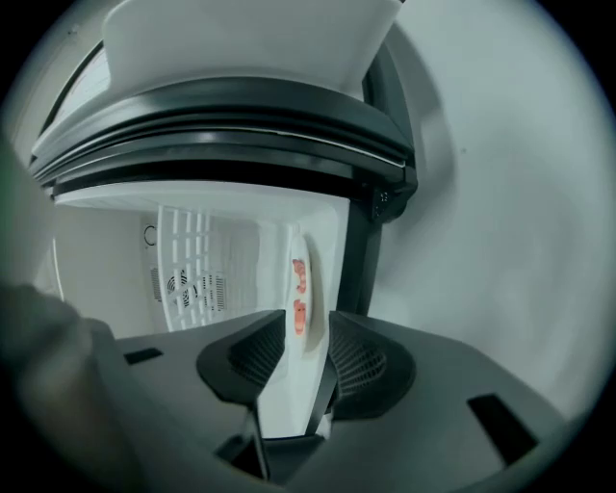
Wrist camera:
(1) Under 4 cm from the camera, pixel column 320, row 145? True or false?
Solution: False
